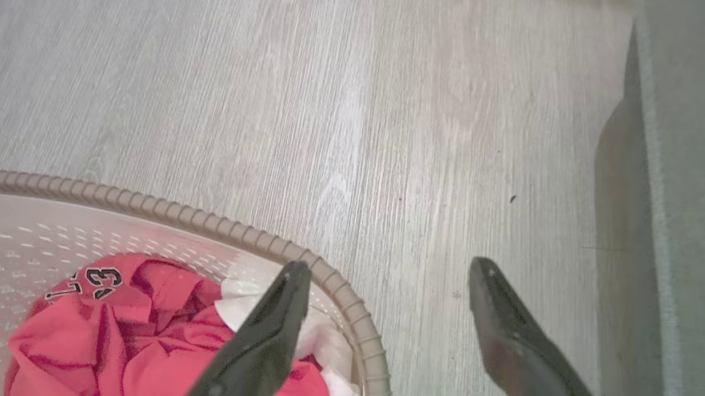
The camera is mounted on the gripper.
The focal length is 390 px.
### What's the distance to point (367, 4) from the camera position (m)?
0.401 m.

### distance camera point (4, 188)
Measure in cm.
20.7 cm.

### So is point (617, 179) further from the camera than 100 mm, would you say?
Yes.

